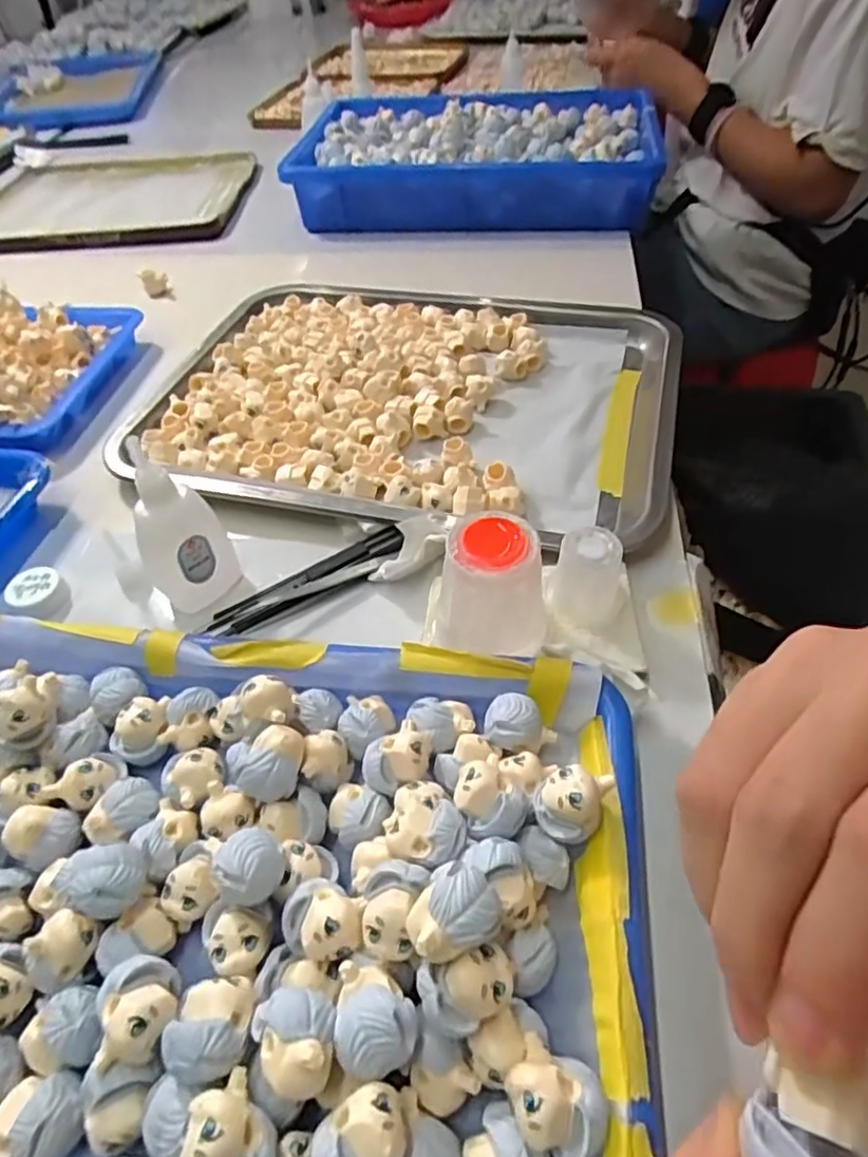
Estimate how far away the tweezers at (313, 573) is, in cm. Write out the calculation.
Opposite edges: (206, 634), (402, 533)
Physical size across the line of sight ≈ 11.8 cm
Apparent size = √((402 − 206)² + (634 − 533)²) = 220 px
Focal length ≈ 660 px
Distance from the camera = focal length × physical size / apparent size = 660 × 11.8 / 220 = 35.4 cm
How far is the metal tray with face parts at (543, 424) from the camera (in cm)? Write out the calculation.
Opposite edges: (110, 435), (670, 479)
Physical size across the line of sight ≈ 39.2 cm
Apparent size = √((670 − 110)² + (479 − 435)²) = 562 px
Distance from the camera = focal length × physical size / apparent size = 660 × 39.2 / 562 = 46.0 cm
